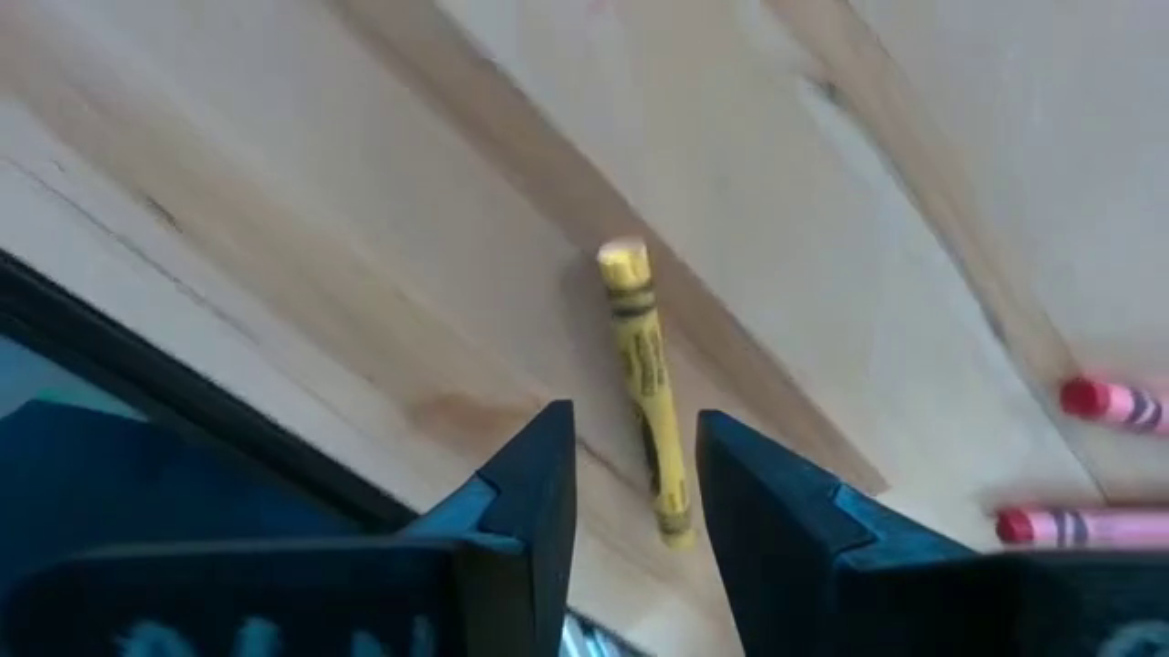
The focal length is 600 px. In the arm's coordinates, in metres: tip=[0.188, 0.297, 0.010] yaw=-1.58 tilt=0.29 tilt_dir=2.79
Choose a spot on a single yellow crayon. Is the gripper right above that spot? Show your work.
Single yellow crayon: pixel (643, 387)
Where the gripper would land: (652, 388)
Error right in the image: about -0.002 m
Error up in the image: about 0.000 m
Image right, in the arm's axes = (cos(yaw), sin(yaw)) = (cos(-1.58), sin(-1.58)) = (-0.009, -1.000)
Image up, in the arm's axes = (-sin(yaw), cos(yaw)) = (1.000, -0.009)
Move = error right * image right + error up * image up = -0.002 * (-0.009, -1.000) + 0.000 * (1.000, -0.009) = (0.000, 0.002) m
New position = tip + move = (0.188, 0.297) + (0.000, 0.002) = (0.188, 0.299) m
Distance to move = sqrt(0.000^2 + 0.002^2) = 0.002 m
Lined up (within 0.02 m)? 0.002 < 0.02, so yes
